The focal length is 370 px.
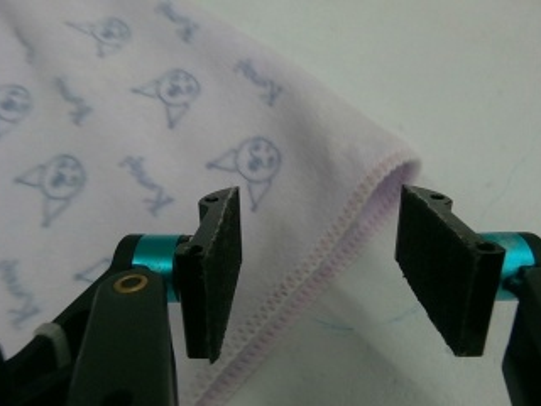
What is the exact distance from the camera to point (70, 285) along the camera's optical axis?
0.133 meters

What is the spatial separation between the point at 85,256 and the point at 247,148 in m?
0.072

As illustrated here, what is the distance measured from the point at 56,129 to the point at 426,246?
0.158 meters

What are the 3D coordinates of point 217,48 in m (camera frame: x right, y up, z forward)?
(-0.024, 0.070, 0.166)

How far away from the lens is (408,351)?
0.379ft

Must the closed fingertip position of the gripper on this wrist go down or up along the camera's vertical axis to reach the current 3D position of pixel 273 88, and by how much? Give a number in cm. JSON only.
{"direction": "up", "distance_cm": 5.2}

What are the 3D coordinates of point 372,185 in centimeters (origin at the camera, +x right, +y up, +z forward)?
(3.1, 0.5, 10.9)

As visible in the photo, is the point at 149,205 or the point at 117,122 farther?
the point at 117,122

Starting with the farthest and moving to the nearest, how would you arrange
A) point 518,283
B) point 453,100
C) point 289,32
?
point 289,32 > point 453,100 > point 518,283

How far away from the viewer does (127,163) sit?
0.152 m

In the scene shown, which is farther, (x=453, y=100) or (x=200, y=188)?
(x=453, y=100)

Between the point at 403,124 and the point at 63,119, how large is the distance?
148mm

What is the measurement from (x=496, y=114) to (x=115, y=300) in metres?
0.156

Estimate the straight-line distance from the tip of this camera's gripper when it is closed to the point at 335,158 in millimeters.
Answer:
24

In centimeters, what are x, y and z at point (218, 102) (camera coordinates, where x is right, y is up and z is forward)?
(-2.1, 4.2, 15.4)

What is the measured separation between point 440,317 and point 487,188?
0.261 ft

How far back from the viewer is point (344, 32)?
17.4cm

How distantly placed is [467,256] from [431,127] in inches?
3.71

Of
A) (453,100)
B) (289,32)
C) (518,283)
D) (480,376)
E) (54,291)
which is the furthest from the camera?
(289,32)

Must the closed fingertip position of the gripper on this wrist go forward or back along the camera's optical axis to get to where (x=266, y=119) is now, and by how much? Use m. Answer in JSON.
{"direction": "forward", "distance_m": 0.030}

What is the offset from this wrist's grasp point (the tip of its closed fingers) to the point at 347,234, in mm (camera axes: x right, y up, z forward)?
(12, -3, 2)

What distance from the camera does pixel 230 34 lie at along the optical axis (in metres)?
0.165

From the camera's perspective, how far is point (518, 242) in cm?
7.5

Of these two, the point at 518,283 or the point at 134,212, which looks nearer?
the point at 518,283

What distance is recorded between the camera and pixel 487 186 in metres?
0.136

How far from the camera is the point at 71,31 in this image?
18.8cm

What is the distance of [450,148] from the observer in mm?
144
